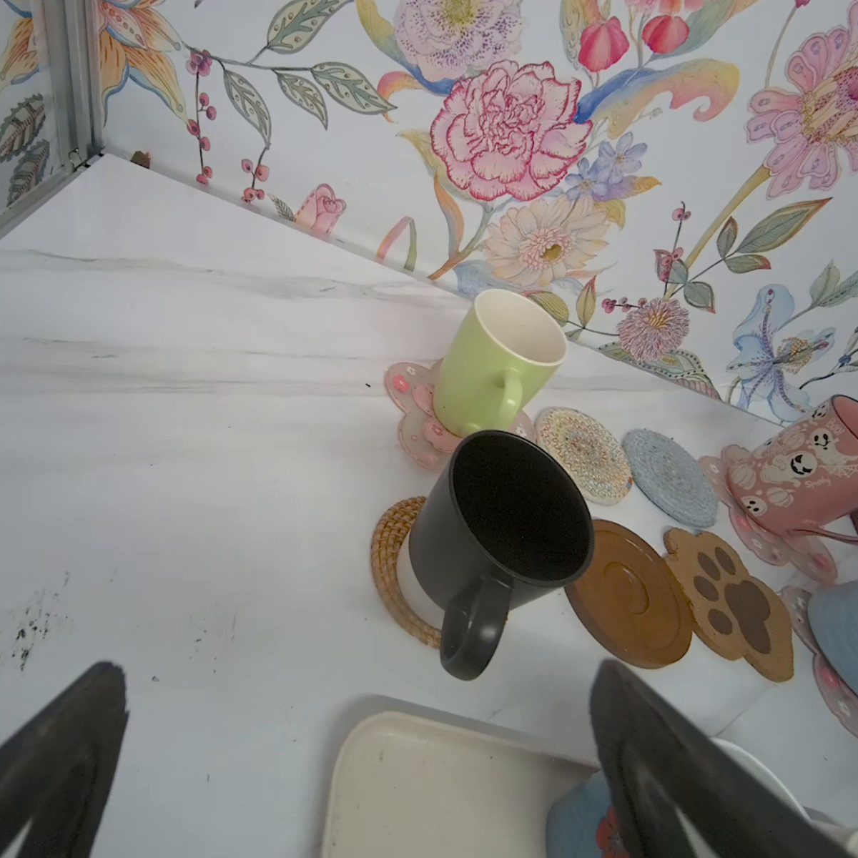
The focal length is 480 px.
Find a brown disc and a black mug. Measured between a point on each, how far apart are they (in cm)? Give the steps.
Brown disc: pixel (625, 597), depth ≈ 37.8 cm
Black mug: pixel (520, 516), depth ≈ 30.7 cm
Gap in the image plane ≈ 12.9 cm
Depth gap = 37.8 - 30.7 = 7.1 cm
Distance = sqrt(gap in the image plane^2 + depth gap^2) = sqrt(12.9^2 + 7.1^2) = 14.7 cm
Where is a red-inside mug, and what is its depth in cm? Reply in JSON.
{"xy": [839, 457], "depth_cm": 42.9}
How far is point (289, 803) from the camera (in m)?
0.24
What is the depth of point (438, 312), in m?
0.54
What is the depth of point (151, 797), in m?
0.22
